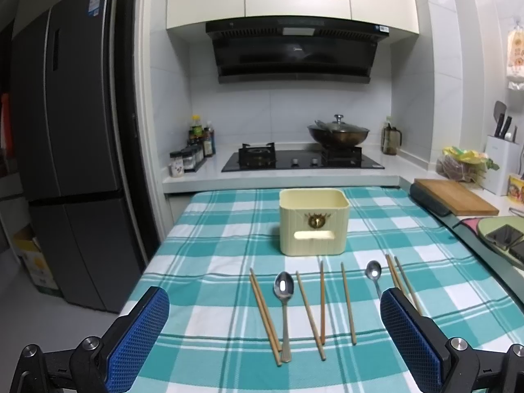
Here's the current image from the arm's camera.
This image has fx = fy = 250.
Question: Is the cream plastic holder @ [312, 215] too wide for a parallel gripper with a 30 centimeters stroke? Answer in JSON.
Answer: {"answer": false}

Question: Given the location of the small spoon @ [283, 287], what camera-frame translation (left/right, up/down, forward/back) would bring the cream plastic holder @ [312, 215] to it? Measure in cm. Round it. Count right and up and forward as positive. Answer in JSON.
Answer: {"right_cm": -7, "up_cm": -14, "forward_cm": -7}

